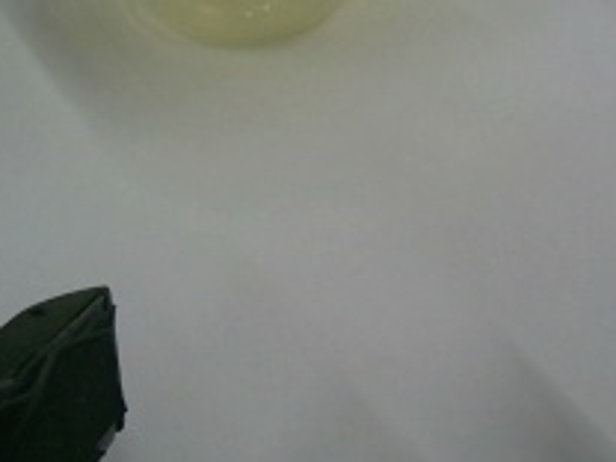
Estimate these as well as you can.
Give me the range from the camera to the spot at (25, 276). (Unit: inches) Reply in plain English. From where the picture was taken, the spot at (25, 276) is about 6.2 in away.
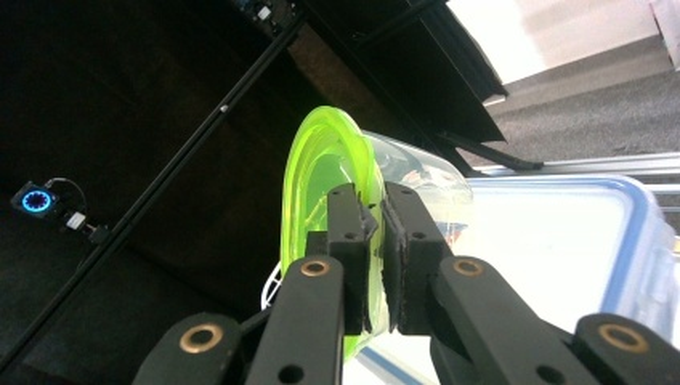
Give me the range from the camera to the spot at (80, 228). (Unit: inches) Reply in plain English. From where the picture was taken, the spot at (80, 228) is about 38.6 in away.
